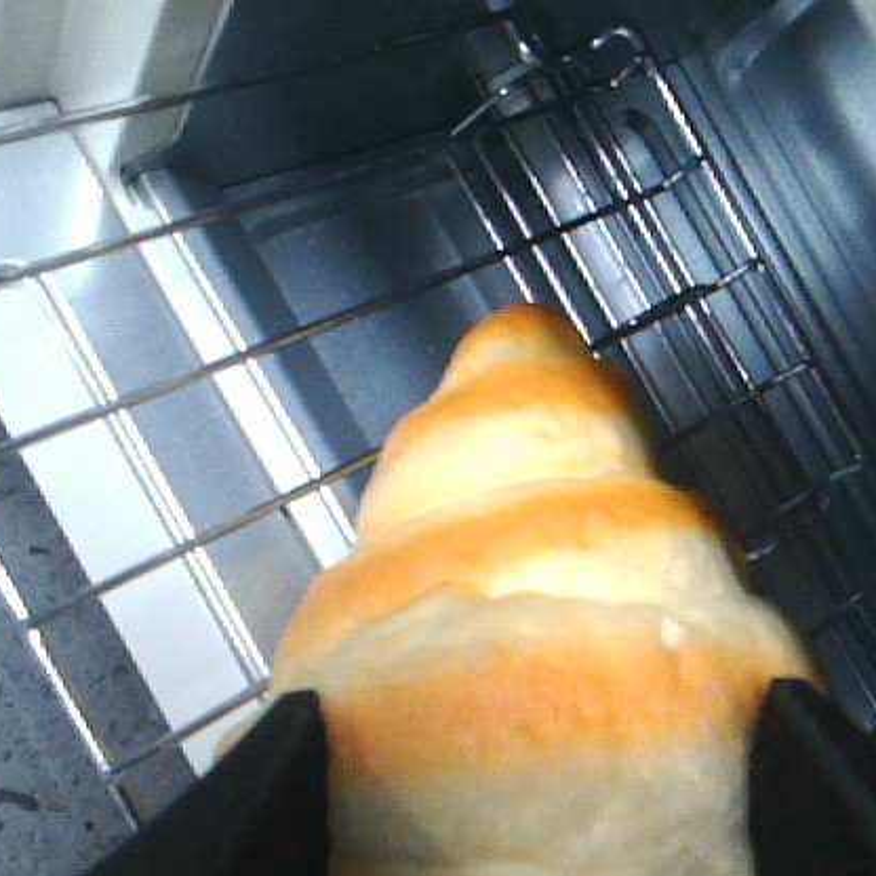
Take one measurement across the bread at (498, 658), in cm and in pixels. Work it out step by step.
Physical span: about 6.3 cm
Edges: (276, 658), (803, 658)
Apparent span = 803 - 276 = 527 px
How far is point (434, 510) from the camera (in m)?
0.129
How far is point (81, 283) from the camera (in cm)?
18.6
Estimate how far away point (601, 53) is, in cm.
26.7
